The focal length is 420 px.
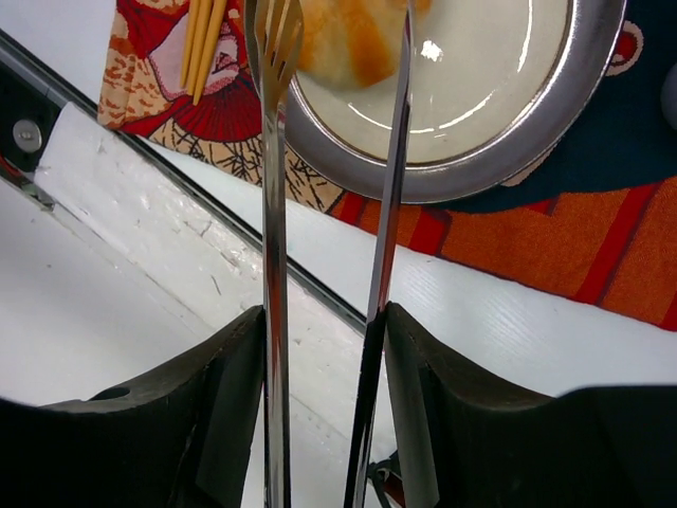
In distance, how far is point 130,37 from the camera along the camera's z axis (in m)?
0.316

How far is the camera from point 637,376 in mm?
294

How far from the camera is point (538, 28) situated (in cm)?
24.6

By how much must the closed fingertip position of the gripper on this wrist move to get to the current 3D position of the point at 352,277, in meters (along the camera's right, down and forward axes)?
(0.015, -0.003, 0.180)

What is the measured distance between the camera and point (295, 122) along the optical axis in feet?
0.930

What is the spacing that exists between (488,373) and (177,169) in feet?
1.063

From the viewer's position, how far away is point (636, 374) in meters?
0.294

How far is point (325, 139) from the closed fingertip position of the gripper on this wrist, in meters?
0.167

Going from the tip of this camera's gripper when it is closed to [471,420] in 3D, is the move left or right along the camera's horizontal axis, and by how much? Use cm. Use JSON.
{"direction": "right", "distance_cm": 2.2}

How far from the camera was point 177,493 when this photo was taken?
0.070m

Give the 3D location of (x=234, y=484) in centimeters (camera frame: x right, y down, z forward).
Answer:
(-2.6, 5.5, 10.0)

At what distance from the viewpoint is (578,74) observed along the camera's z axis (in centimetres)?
23.7

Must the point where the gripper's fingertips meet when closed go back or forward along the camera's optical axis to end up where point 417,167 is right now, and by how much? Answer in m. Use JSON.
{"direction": "forward", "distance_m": 0.130}

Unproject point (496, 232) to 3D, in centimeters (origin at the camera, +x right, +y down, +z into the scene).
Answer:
(10.8, -1.7, 28.9)

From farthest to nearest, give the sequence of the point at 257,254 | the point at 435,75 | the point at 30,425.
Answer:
the point at 257,254 → the point at 435,75 → the point at 30,425

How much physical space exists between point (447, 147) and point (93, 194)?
1.006 feet

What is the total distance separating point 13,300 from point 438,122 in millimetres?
467

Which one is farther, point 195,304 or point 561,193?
point 195,304

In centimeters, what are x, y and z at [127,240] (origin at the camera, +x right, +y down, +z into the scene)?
(-19.1, -1.5, 37.3)

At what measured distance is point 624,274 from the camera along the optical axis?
0.274m

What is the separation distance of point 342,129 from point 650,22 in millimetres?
191

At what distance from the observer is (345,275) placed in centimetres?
33.1

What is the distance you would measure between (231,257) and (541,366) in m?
0.258

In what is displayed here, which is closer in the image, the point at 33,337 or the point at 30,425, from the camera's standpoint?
the point at 30,425

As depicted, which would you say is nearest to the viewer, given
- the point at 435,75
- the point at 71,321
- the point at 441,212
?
the point at 435,75

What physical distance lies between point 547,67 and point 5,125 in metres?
0.443
